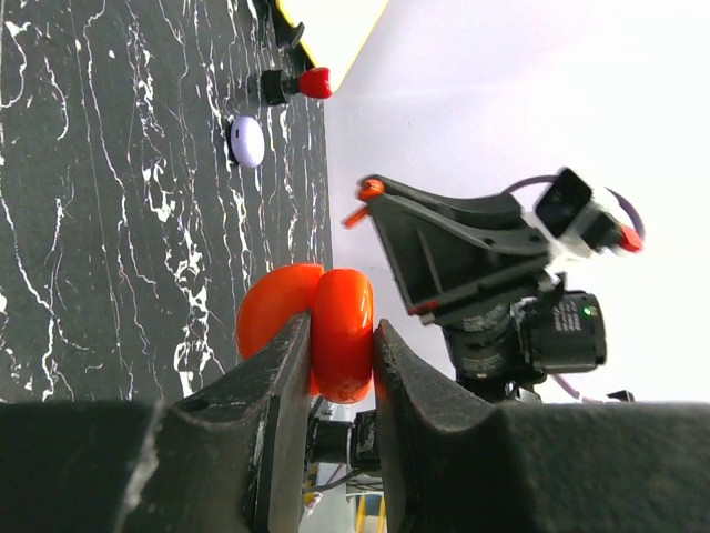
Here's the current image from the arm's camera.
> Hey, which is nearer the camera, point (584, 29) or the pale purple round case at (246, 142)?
The pale purple round case at (246, 142)
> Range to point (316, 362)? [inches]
Roughly 5.4 in
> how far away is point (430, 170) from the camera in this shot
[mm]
Roughly 815 mm
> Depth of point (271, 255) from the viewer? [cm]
Roughly 52.1 cm
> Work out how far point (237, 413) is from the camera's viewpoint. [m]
Roughly 0.068 m
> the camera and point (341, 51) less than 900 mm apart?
Yes
